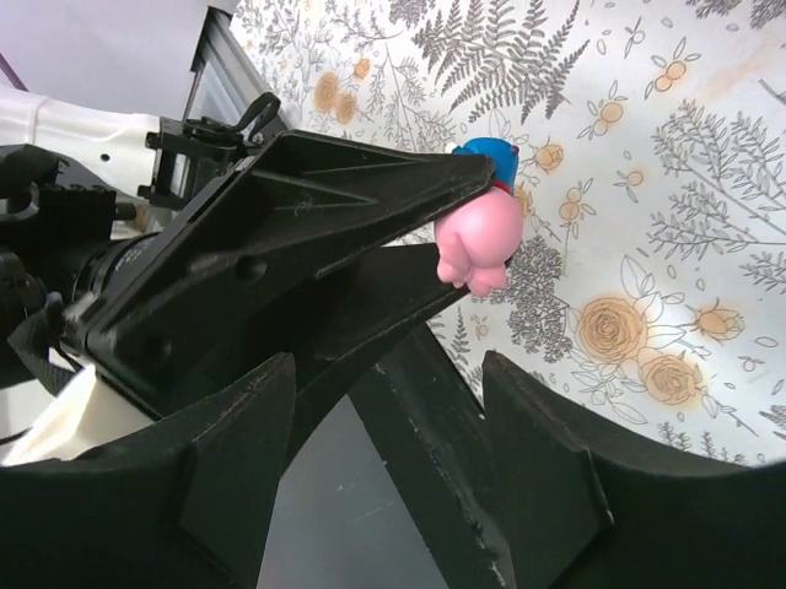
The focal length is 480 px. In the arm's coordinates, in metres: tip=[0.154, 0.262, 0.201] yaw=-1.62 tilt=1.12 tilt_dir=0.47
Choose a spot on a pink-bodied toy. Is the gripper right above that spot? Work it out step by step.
Pink-bodied toy: pixel (479, 236)
Where the gripper would land: (623, 339)
Error right in the image: about 0.020 m (measured in the arm's xy plane; from this camera angle, the point appears left of the landing spot)
Error up in the image: about 0.039 m
Image right, in the arm's axes = (cos(yaw), sin(yaw)) = (cos(-1.62), sin(-1.62)) = (-0.049, -0.999)
Image up, in the arm's axes = (-sin(yaw), cos(yaw)) = (0.999, -0.049)
Move = error right * image right + error up * image up = 0.020 * (-0.049, -0.999) + 0.039 * (0.999, -0.049) = (0.038, -0.022) m
New position = tip + move = (0.154, 0.262) + (0.038, -0.022) = (0.192, 0.240) m
Distance to move = sqrt(0.038^2 + (-0.022)^2) = 0.044 m
Lined up (within 0.02 m)? 0.044 >= 0.02, so no
